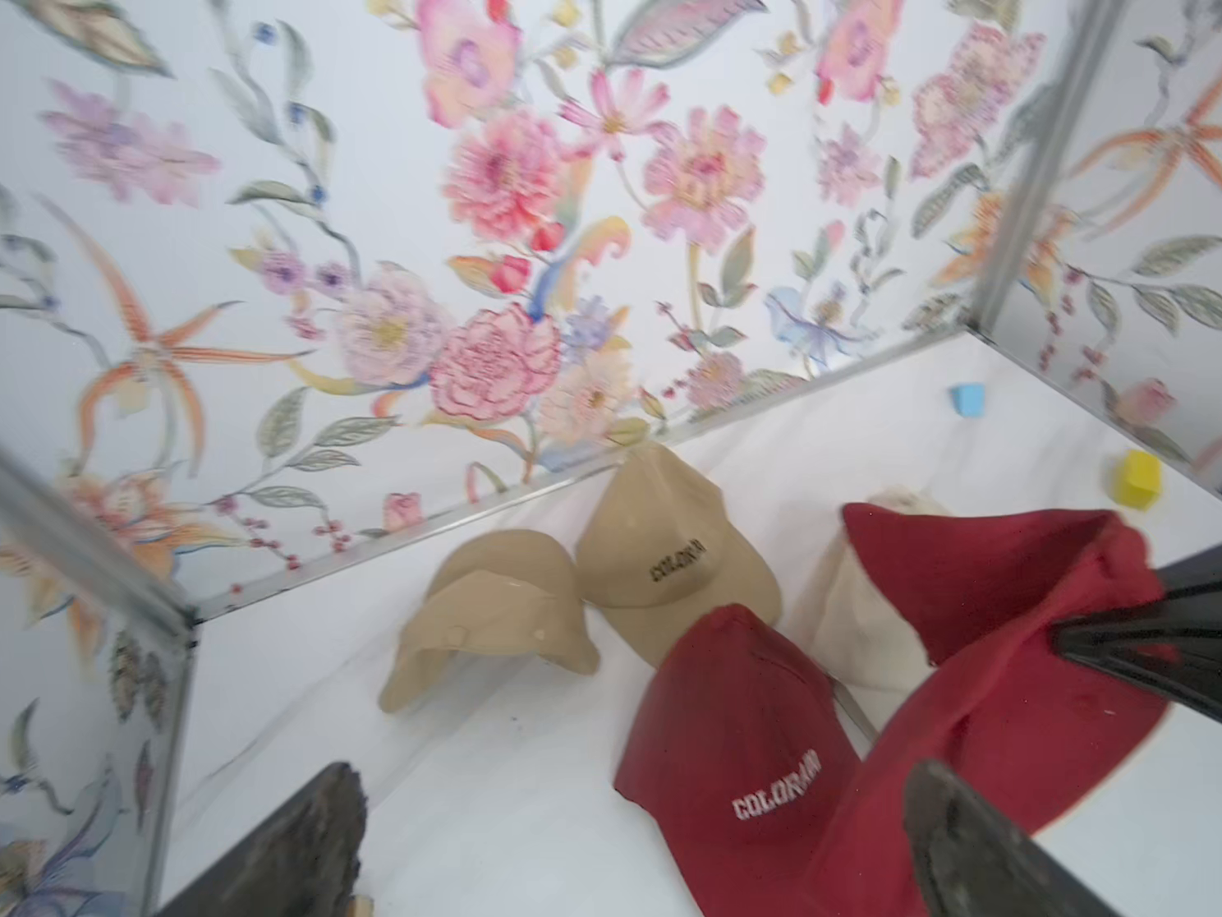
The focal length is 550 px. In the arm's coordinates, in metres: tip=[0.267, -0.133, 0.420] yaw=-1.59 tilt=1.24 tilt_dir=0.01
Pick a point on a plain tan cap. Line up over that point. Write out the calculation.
Plain tan cap: at (487, 615)
Spot straight below the gripper: below the picture
Offset right in the picture ≈ -0.152 m
Offset up in the picture ≈ 0.224 m
Picture right, in the arm's axes = (cos(yaw), sin(yaw)) = (cos(-1.59), sin(-1.59)) = (-0.019, -1.000)
Picture up, in the arm's axes = (-sin(yaw), cos(yaw)) = (1.000, -0.019)
Move = offset right * picture right + offset up * picture up = -0.152 * (-0.019, -1.000) + 0.224 * (1.000, -0.019) = (0.227, 0.148) m
New position = tip + move = (0.267, -0.133) + (0.227, 0.148) = (0.494, 0.015) m
Distance to move = sqrt(0.227^2 + 0.148^2) = 0.271 m
Lined up to begin with (within 0.02 m)? 0.271 >= 0.02, so no
